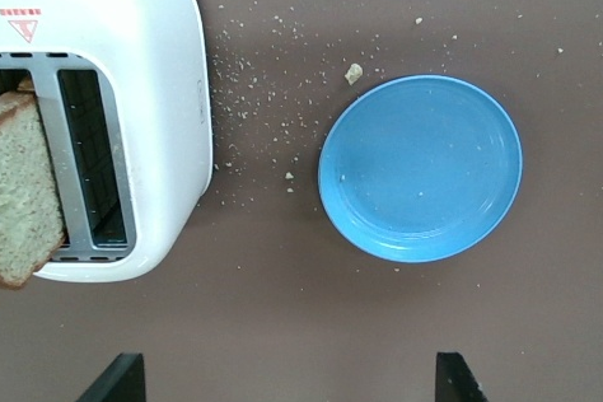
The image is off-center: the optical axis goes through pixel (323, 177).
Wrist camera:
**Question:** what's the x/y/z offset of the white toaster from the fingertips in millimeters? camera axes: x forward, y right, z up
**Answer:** [126, -120, 150]

